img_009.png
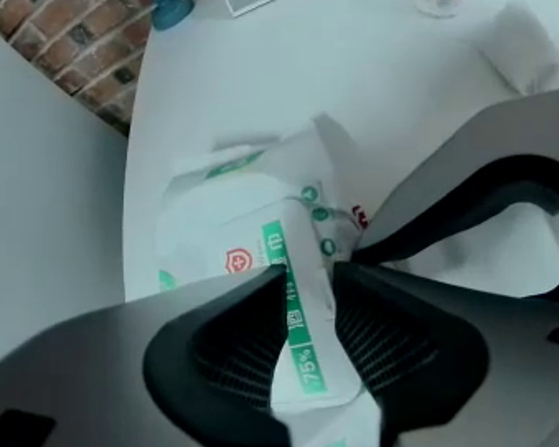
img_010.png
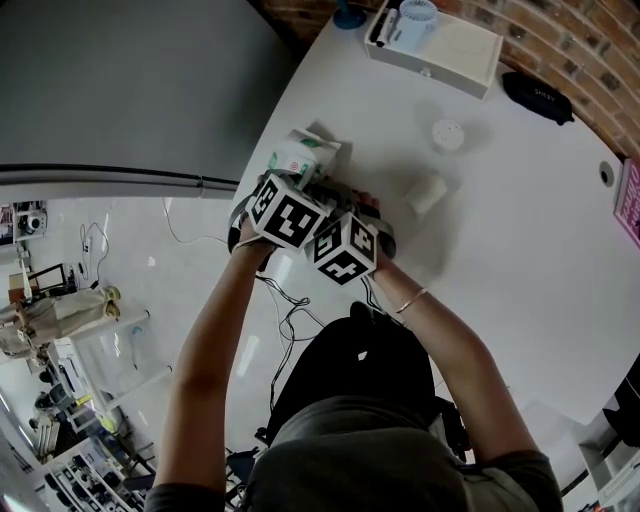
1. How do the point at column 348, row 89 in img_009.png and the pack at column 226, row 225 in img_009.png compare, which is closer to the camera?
pack at column 226, row 225 in img_009.png
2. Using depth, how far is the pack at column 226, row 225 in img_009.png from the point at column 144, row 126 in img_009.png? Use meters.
0.184
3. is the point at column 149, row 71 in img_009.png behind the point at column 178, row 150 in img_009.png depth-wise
yep
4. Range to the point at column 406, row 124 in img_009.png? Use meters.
0.148
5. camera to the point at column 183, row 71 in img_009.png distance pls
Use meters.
0.236
